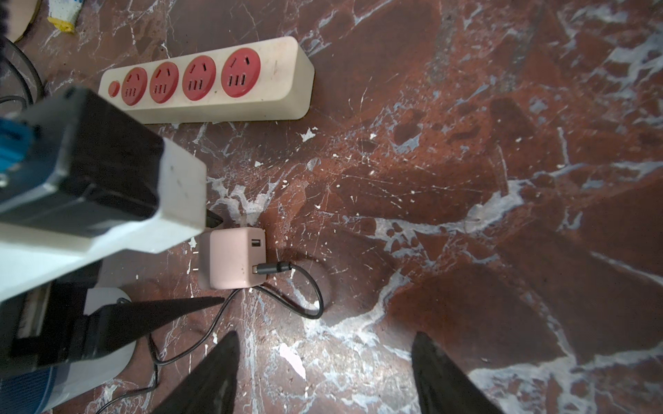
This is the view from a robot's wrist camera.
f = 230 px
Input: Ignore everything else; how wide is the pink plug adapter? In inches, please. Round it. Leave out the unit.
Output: 2
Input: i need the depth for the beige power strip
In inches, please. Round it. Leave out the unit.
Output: 8
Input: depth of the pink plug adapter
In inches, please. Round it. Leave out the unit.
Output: 7
